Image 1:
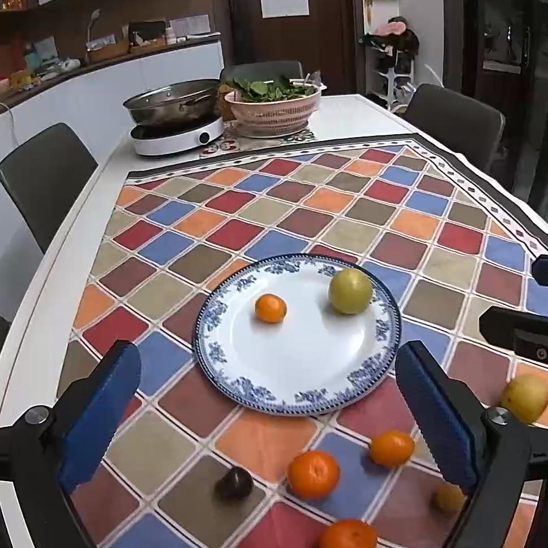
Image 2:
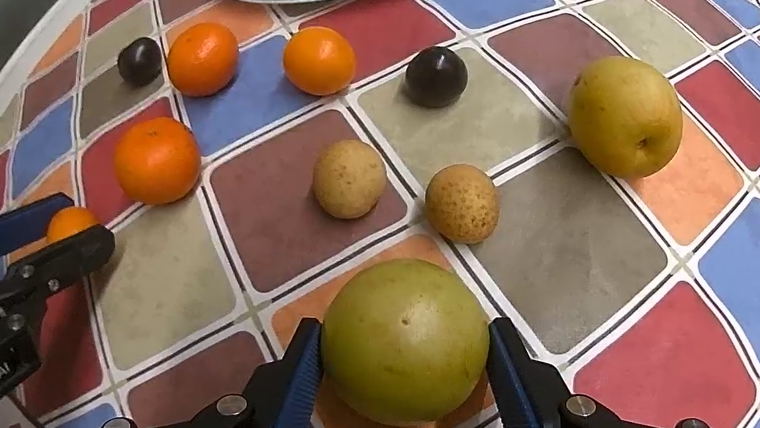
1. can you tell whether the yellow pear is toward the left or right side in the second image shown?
right
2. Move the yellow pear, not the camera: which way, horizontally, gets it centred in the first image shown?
left
